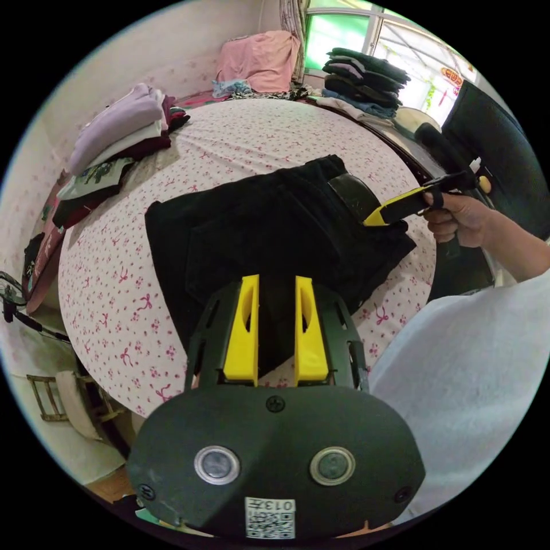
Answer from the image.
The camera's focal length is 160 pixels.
### How far away does point <240, 149> sit from the point where this was shot? A rough figure will do.
356mm.

### How far away does point <160, 290> sit from the point where this was shot? A rough figure will do.
226mm.

### How far away does point <412, 351> sit from the point where this was shot? A rough figure will do.
198mm.

### How far away does point <380, 363> sit from the point where this was shot? A rough figure will do.
203mm.

### How far away does point <158, 404> sit from the point where this was shot? A rough figure will do.
167mm.

